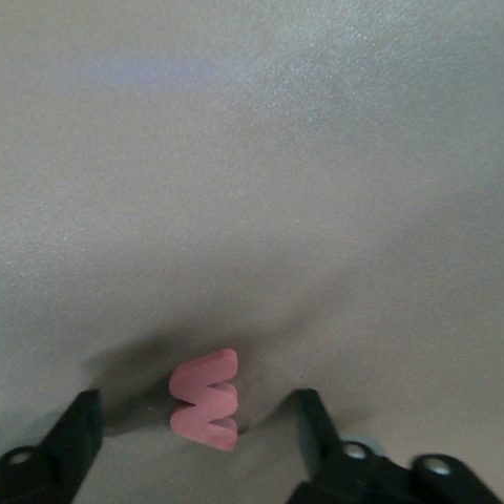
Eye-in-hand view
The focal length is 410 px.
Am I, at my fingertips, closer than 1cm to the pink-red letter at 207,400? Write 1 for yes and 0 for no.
0
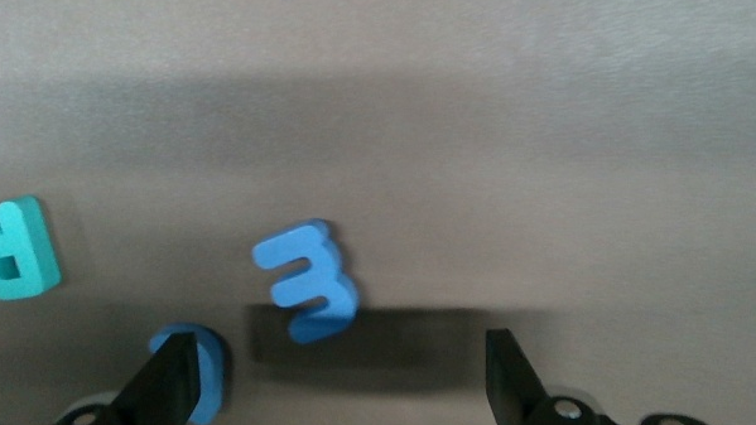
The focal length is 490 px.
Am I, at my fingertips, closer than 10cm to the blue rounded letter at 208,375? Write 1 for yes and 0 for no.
1
